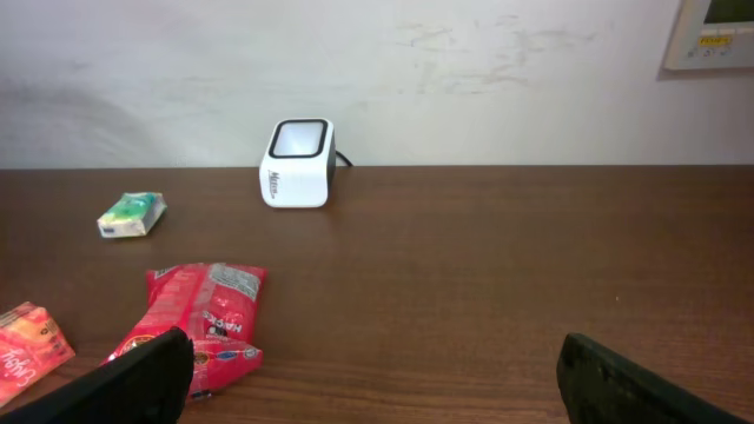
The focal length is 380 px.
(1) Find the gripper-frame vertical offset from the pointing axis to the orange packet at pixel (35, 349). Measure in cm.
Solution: Down: 14.1 centimeters
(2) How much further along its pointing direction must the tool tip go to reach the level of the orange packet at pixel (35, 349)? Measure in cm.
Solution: 14.1 centimeters
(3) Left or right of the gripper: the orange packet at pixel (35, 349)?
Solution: Left
